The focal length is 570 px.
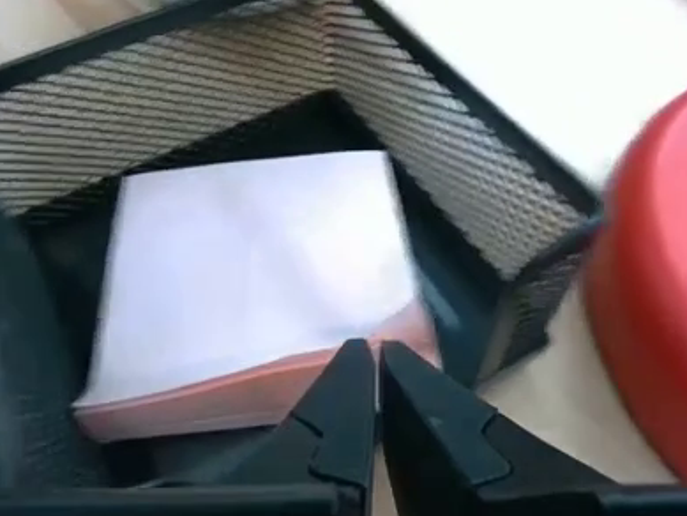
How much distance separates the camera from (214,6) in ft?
0.467

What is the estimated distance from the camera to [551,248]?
9.6cm

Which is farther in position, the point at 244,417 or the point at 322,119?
the point at 322,119

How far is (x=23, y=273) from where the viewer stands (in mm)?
135

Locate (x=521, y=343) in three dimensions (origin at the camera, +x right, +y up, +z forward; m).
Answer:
(0.039, -0.019, 0.125)

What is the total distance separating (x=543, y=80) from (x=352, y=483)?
17.1 cm

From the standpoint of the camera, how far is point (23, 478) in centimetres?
8.1

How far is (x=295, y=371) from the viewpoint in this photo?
0.392 feet

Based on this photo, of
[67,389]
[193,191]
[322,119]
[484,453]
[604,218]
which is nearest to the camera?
[484,453]

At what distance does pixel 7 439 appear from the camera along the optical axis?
0.082 m

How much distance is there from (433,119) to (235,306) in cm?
6.3

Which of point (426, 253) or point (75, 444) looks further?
point (426, 253)

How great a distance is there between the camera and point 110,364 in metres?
0.122

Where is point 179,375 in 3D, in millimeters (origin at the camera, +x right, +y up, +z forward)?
(-34, -25, 119)

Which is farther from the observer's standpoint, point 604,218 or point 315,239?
point 315,239

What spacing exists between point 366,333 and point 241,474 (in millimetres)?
64

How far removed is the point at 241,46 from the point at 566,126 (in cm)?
10.3

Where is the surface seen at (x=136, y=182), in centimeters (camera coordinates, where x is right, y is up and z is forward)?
(-5.6, 2.0, 15.4)

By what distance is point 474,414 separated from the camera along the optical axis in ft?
0.247

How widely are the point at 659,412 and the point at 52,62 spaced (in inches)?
6.12

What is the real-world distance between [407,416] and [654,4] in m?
0.205

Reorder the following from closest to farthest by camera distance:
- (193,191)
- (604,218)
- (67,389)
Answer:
1. (604,218)
2. (67,389)
3. (193,191)

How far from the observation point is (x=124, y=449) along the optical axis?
0.125 metres
